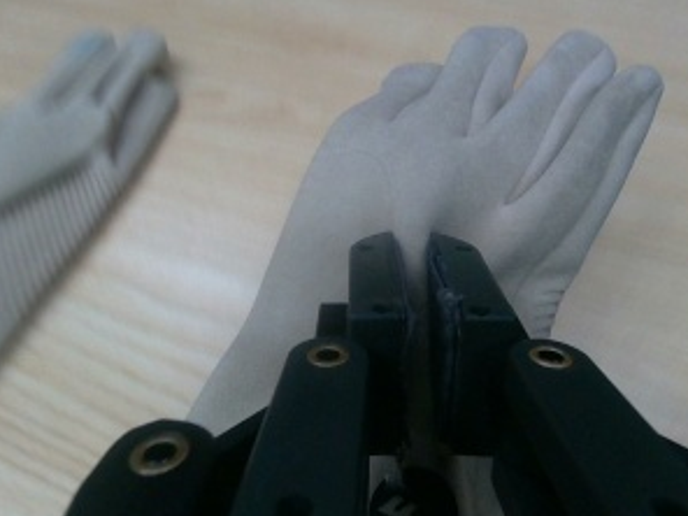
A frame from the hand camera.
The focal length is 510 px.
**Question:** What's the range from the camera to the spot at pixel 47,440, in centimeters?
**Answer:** It's 16.4 centimeters away.

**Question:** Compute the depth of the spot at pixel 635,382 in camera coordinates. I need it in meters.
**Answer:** Roughly 0.166 meters from the viewpoint.

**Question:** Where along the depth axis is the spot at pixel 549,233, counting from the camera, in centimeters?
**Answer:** Roughly 12.0 centimeters.

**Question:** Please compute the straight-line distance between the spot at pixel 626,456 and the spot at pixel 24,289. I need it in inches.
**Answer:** Somewhere around 7.9 inches.

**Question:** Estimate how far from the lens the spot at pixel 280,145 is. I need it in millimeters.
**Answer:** Looks like 236 millimeters.

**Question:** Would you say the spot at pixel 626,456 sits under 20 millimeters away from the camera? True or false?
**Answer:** False.

